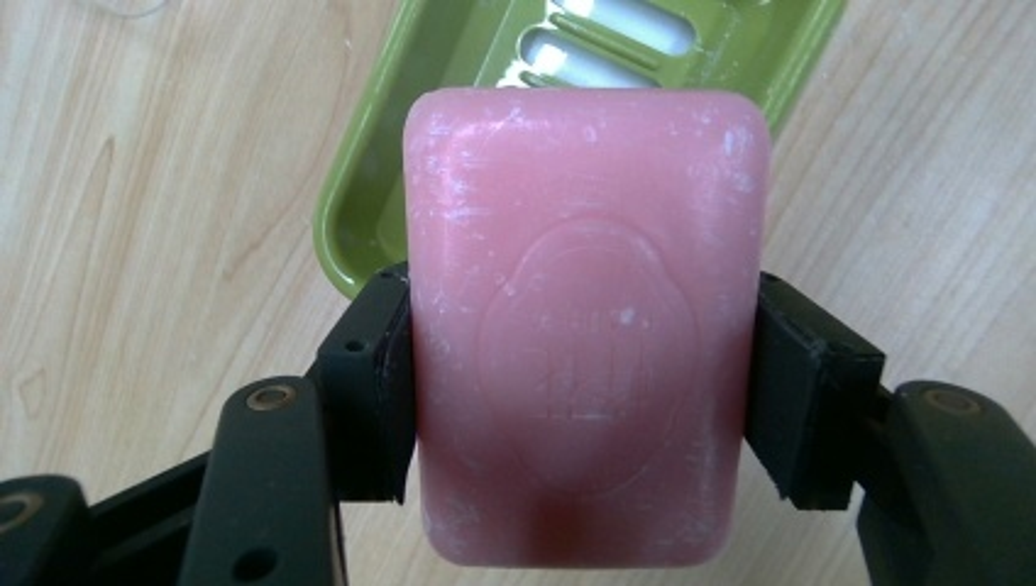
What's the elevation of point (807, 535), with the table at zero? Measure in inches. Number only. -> 0.0
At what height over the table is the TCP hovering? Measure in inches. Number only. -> 2.0
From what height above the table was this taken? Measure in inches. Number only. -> 6.4
